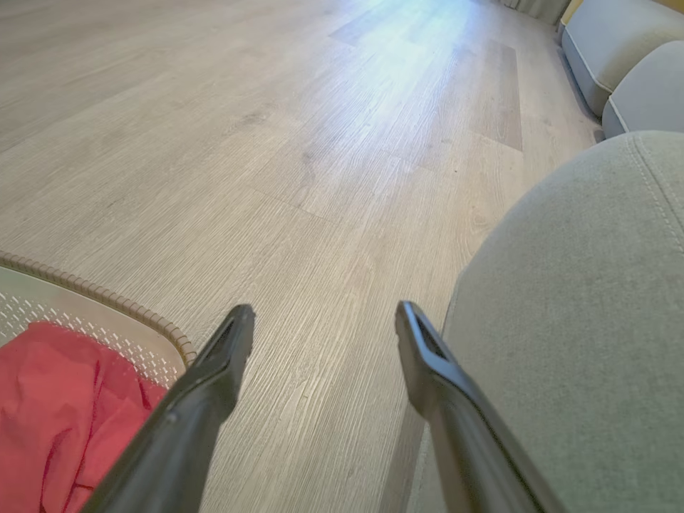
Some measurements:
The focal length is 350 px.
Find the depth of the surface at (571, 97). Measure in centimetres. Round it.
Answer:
Roughly 150 cm
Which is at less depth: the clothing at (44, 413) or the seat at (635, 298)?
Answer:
The seat
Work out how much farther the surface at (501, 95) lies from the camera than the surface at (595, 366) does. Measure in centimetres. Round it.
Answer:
Roughly 113 cm
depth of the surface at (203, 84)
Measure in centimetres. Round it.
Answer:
Roughly 82 cm
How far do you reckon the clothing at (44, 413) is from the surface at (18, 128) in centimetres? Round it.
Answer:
Roughly 57 cm
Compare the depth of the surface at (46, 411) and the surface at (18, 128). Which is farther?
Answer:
The surface at (18, 128)
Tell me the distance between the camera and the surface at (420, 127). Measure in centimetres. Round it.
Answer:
Roughly 95 cm
